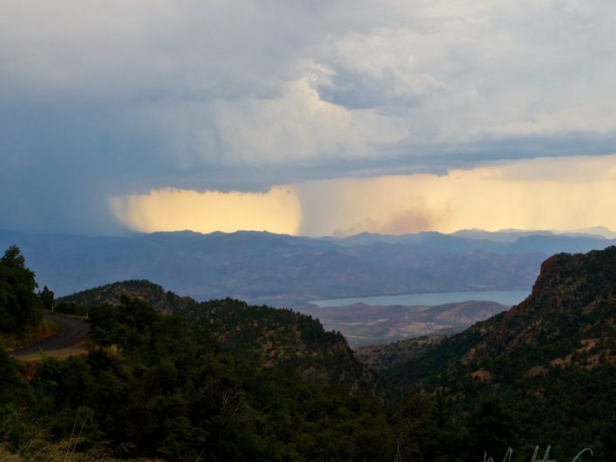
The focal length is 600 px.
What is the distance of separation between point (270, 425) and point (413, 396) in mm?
19138

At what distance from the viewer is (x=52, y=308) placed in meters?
50.7

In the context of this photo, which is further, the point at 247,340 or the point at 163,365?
the point at 247,340

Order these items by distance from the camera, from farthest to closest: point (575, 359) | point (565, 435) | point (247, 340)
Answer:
point (247, 340)
point (575, 359)
point (565, 435)

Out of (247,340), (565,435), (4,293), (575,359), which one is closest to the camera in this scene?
(4,293)

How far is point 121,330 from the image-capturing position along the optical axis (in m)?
36.1

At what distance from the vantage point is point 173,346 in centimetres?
3713

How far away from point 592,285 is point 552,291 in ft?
22.6

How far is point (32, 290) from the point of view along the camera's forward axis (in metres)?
37.3

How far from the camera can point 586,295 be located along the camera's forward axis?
6837 centimetres

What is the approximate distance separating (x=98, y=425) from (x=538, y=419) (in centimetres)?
3461

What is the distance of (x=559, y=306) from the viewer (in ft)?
235

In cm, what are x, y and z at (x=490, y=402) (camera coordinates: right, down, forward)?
(935, 880, 3110)

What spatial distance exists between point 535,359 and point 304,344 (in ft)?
82.9

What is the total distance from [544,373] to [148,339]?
116 ft

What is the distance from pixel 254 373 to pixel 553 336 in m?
42.2

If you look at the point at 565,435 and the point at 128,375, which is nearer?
the point at 128,375

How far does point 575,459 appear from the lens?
29.6m

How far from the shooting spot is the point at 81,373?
24.1 m

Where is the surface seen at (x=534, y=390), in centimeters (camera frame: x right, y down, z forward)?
(1880, 1322, 5026)

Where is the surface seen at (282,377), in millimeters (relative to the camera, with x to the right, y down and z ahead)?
(-1582, 9162, 37914)

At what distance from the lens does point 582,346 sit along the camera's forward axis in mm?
55291

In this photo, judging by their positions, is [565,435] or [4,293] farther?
[565,435]
